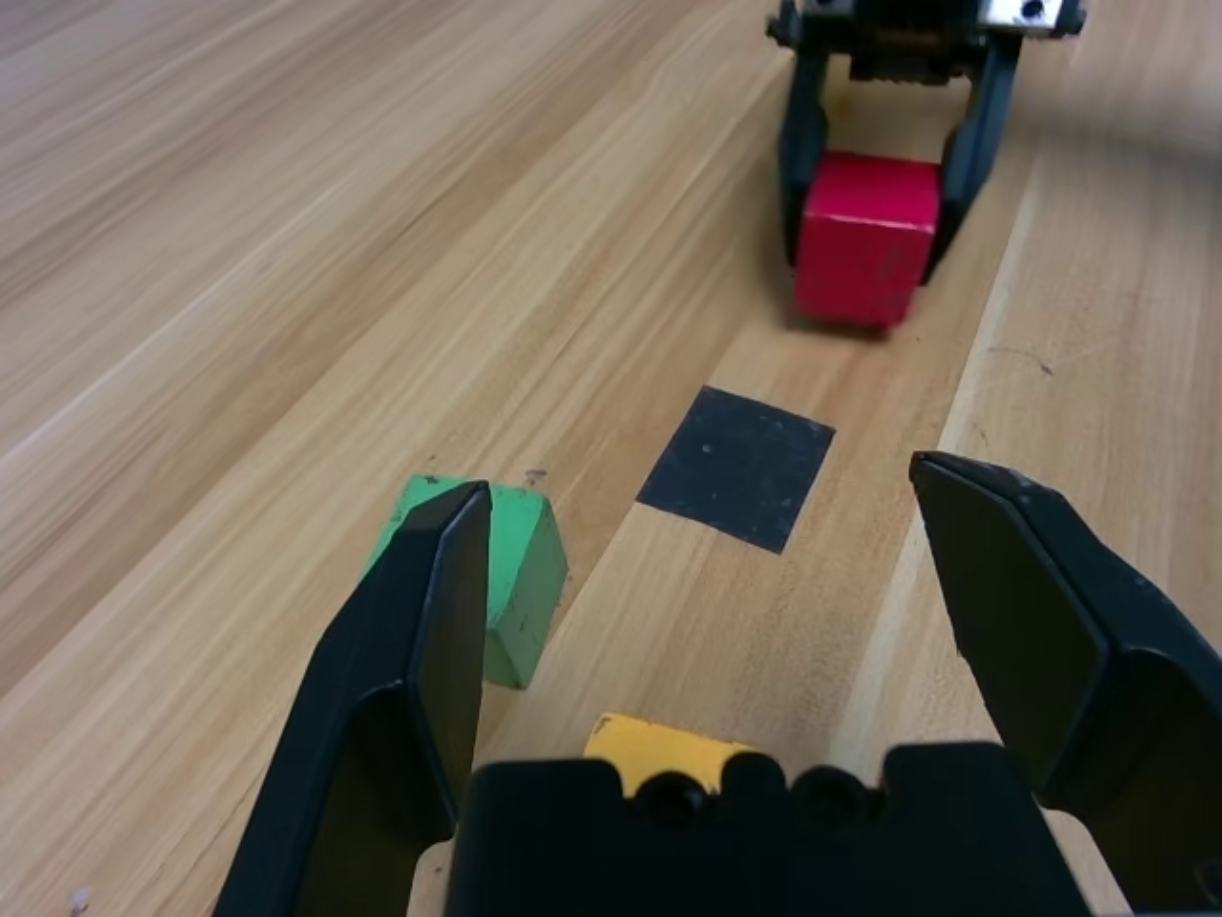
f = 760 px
The yellow block at 642,749 or the red block at 871,205, farther from camera? Tell me briefly.
I'd go with the red block.

Looking at the red block at 871,205, how wide is it? Tell me briefly.
4.1 cm

Say the depth of the green block at 527,568. Tell me briefly.
Somewhere near 19.5 cm.

In the actual world, the yellow block at 642,749 is how far from the green block at 527,568? Tell me briefly.
Somewhere around 5.7 cm.

